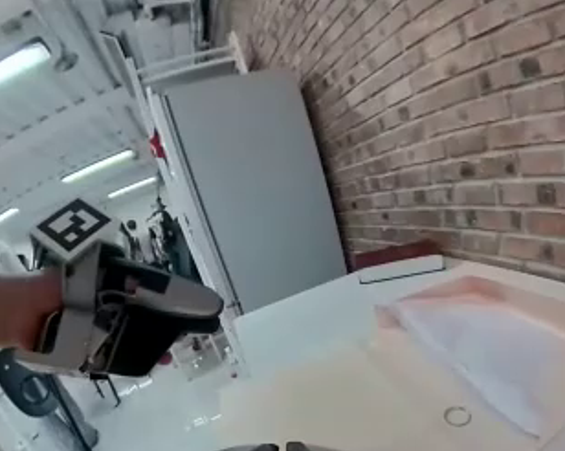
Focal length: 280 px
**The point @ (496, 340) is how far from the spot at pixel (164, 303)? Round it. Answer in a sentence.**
As the crow flies, the spot at pixel (164, 303) to the point @ (496, 340) is 46 cm.

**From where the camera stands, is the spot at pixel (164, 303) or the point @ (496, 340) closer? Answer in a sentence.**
Comparing how far the spot at pixel (164, 303) and the point @ (496, 340) are from the camera, the nearer is the spot at pixel (164, 303).

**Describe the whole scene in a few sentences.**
A tilted wide-angle view shows a pale work surface beside a brick wall, with a large plain grey panel standing behind it. At the left, a hand holds a dark gripper-like device with a black-and-white square marker on it. Beyond is a bright workshop-like room with strip lights on the ceiling.

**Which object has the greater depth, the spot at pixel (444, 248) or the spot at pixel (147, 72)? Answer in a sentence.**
In this photo, of the spot at pixel (444, 248) and the spot at pixel (147, 72), the more distant one is the spot at pixel (147, 72).

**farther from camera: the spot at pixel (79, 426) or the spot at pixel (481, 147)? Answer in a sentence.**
Comparing the spot at pixel (481, 147) and the spot at pixel (79, 426), the more distant object is the spot at pixel (79, 426).

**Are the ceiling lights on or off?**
On

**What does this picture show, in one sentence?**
It shows a hand holding a dark device with a square marker near a pale work surface and a brick wall in a bright indoor space.

